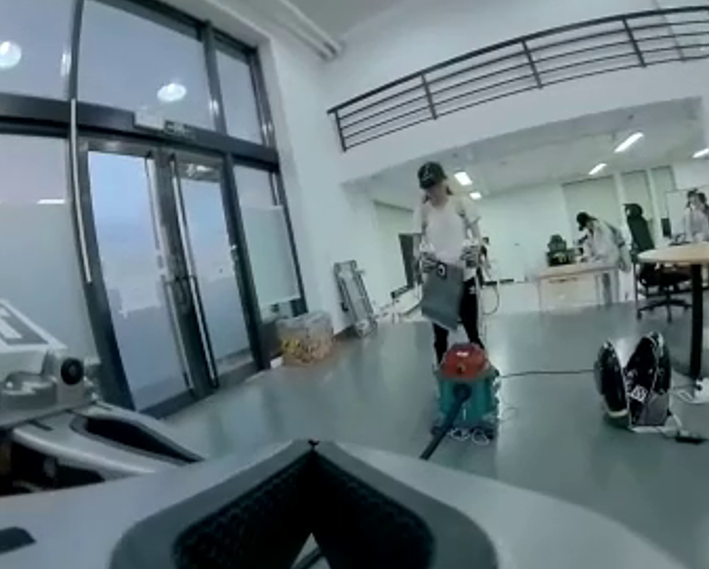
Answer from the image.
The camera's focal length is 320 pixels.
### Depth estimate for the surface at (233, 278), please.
3.2 m

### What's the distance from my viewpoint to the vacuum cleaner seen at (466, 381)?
1.6 m

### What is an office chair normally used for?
Sitting at a desk

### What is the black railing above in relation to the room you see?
The black railing runs along the edge of the upper level, above the open room.

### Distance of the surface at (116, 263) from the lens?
2.1 m

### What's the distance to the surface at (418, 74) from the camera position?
4.3 m

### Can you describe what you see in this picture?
A person in a cap and light top stands behind a red and teal machine in a bright room with tall glass doors, while other people are near tables in the background.

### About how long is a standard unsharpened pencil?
About 19 centimetres

